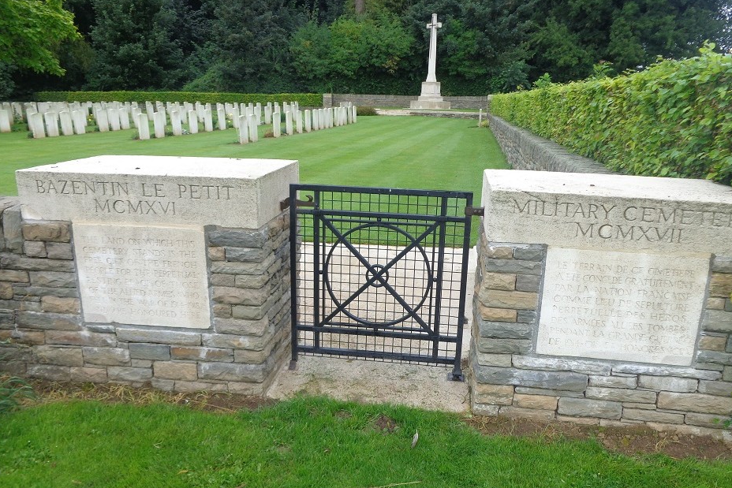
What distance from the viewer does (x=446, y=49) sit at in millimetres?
37405

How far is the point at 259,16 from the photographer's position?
3915cm

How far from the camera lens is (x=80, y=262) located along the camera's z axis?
3.28 metres

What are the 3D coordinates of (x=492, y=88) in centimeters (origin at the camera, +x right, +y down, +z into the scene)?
(838, -1028, 3635)

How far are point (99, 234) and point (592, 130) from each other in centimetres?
463

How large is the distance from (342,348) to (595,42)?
123ft

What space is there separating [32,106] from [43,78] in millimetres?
18903

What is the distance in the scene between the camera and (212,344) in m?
3.31

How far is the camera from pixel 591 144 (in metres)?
5.52

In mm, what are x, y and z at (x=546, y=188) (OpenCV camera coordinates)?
(951, -295, 2892)

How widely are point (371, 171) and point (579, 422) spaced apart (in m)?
7.70

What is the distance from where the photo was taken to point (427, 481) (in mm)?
2588

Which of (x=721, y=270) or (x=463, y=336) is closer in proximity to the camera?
(x=721, y=270)

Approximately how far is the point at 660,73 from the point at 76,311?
4408 mm

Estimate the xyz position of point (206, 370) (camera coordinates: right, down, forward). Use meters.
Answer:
(-0.97, 0.77, 3.36)

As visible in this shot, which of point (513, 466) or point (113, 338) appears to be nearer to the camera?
point (513, 466)

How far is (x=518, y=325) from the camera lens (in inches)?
118

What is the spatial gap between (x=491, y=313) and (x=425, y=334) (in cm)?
70

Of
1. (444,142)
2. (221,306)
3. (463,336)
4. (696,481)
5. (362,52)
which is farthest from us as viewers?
(362,52)

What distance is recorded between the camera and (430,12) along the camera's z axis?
37645 millimetres

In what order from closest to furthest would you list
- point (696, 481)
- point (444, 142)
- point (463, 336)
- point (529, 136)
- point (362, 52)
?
1. point (696, 481)
2. point (463, 336)
3. point (529, 136)
4. point (444, 142)
5. point (362, 52)

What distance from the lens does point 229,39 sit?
37484mm

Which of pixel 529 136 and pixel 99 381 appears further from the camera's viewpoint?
pixel 529 136
